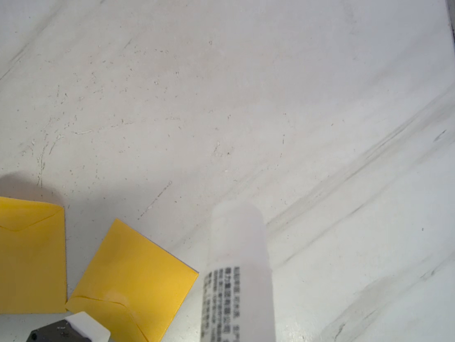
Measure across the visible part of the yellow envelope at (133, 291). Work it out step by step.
True span ≈ 11.0 cm
Opposite edges: (88, 265), (174, 315)
Span in the image = √((174 - 88)² + (315 - 265)²) = 99 px
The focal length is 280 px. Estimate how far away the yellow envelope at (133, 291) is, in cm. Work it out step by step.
Distance from the camera = focal length · true span / span in the image = 280 · 11.0 / 99 = 31.1 cm
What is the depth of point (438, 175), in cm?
30.4
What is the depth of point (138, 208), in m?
0.31
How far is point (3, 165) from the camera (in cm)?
31.3
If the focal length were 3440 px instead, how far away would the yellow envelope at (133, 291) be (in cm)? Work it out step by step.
Distance from the camera = focal length · true span / span in the image = 3440 · 11.0 / 99 = 382.2 cm
